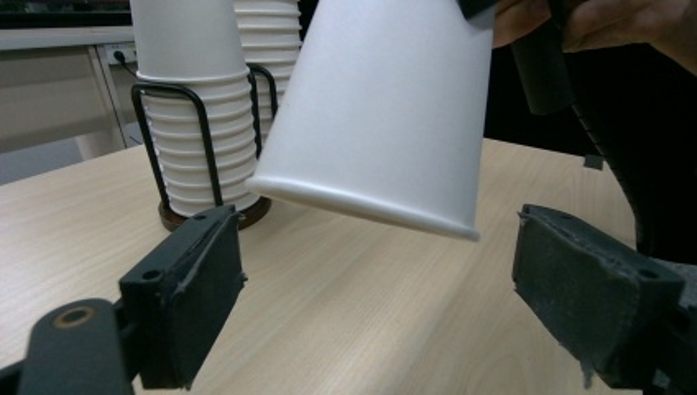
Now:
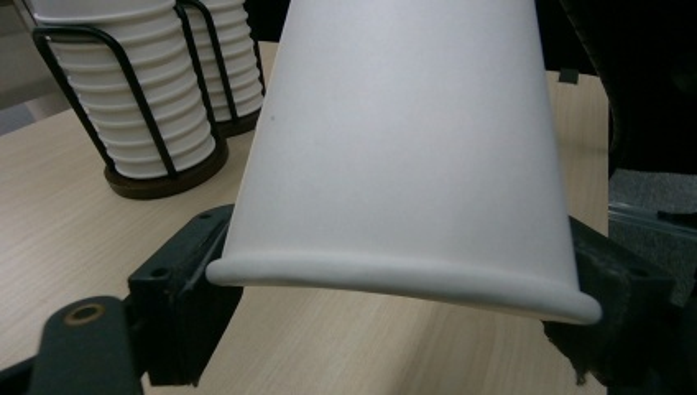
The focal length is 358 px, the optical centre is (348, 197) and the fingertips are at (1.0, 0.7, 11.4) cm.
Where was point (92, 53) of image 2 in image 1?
[177, 106]
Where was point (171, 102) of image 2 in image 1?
[233, 153]
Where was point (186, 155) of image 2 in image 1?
[236, 200]
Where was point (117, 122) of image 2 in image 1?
[183, 165]
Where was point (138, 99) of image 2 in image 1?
[207, 148]
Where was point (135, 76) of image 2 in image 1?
[208, 128]
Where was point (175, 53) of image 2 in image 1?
[242, 112]
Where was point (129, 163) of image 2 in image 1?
[183, 202]
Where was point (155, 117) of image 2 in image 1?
[217, 164]
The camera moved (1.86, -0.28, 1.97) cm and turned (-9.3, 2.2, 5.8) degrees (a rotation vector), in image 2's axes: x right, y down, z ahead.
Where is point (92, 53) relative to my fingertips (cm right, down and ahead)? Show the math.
In image 1: (177, 106)
Lens distortion: small
With the camera's turn undone = (177, 106) rotated by (9.3, -2.2, -5.8) degrees = (138, 59)
Disparity in x = 138 - 92 = 46 px
Pixels from centre = 138 - 348 = -210 px
Depth = (focal length * move right - pixels from centre * move ahead) / disparity = (358 * 1.86 - (-210) * 1.97) / 46 = (665.88 - (-413.7)) / 46 = 1079.58 / 46 = 23.5 cm
Right of the camera ~ -17.0 cm
Down from the camera ~ -9.6 cm
Offset = (right, down, depth) - fingertips = (-17.0, -9.6, 23.5) - (1.0, 0.7, 11.4) = (-18.0, -10.3, 12.1) cm
Between the fingers? no
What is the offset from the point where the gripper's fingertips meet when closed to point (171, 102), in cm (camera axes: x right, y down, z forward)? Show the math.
In image 1: (233, 153)
Lens distortion: small
With the camera's turn undone = (233, 153) rotated by (9.3, -2.2, -5.8) degrees = (207, 105)
Disparity in x = 207 - 171 = 36 px
Pixels from centre = 207 - 348 = -141 px
Depth = (focal length * move right - pixels from centre * move ahead) / disparity = (358 * 1.86 - (-141) * 1.97) / 36 = (665.88 - (-277.77)) / 36 = 943.65 / 36 = 26.2 cm
Right of the camera ~ -13.1 cm
Down from the camera ~ -7.0 cm
Offset = (right, down, depth) - fingertips = (-13.1, -7.0, 26.2) - (1.0, 0.7, 11.4) = (-14.1, -7.7, 14.8) cm
Between the fingers? no
